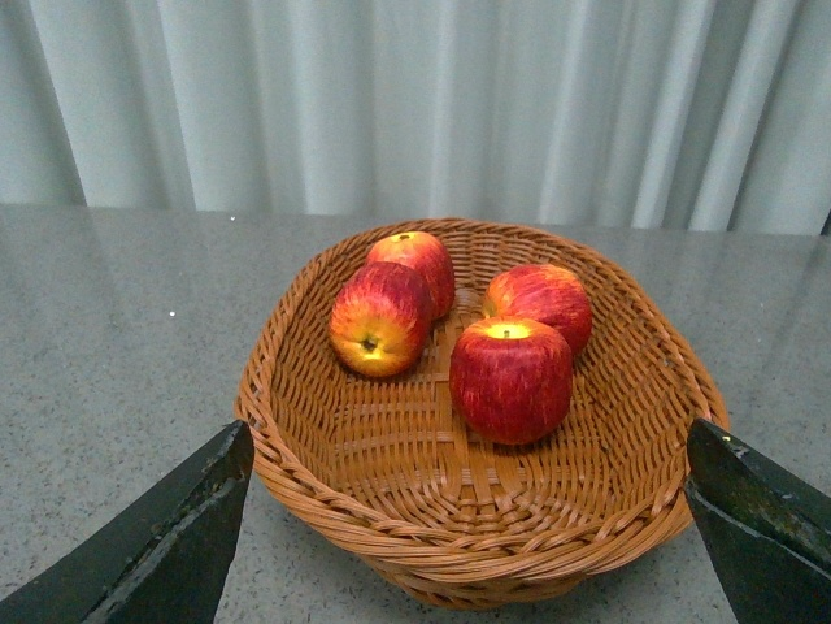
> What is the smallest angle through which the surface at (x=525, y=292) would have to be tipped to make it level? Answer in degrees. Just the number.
25
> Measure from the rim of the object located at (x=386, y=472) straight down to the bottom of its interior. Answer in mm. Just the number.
57
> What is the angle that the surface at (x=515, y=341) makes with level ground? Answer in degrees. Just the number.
4
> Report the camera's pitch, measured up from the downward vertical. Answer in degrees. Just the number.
61
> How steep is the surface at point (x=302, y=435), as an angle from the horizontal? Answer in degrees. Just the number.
62
